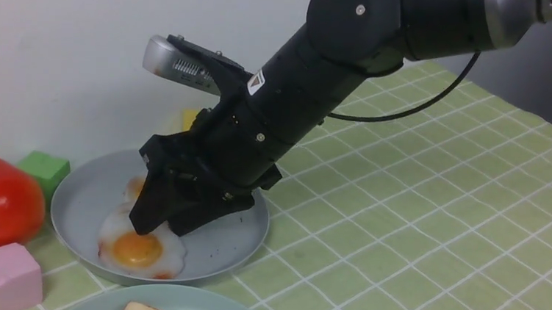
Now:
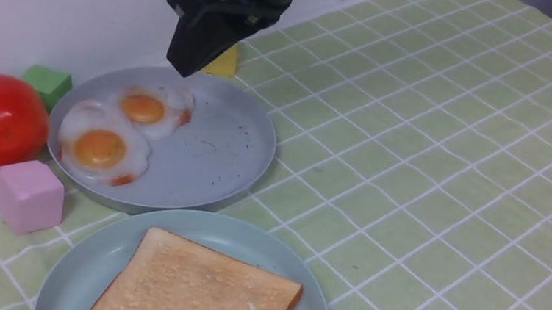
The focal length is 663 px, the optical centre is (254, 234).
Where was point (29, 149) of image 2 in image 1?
[14, 230]
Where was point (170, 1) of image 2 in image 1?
moved
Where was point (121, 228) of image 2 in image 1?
[100, 303]
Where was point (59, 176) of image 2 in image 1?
[44, 256]
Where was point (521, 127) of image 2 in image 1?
[489, 208]
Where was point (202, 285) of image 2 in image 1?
out of view
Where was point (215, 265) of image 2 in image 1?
out of view
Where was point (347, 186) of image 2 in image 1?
[323, 265]
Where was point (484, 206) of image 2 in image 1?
[455, 284]
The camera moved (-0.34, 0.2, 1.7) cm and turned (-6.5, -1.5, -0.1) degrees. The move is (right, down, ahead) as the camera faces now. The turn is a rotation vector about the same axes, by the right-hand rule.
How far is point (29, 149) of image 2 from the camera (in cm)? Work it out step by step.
In image 1: (14, 230)
Lens distortion: small
Without the rotation = (14, 230) rotated by (6.5, 1.5, 0.1) degrees = (32, 154)
Shift in y = 154 - 149 = 5 px, too small to triangulate
Depth ~ 52.1 cm
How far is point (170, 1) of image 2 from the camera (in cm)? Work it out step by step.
In image 1: it moved, so can't triangulate
Depth ~ 44.9 cm
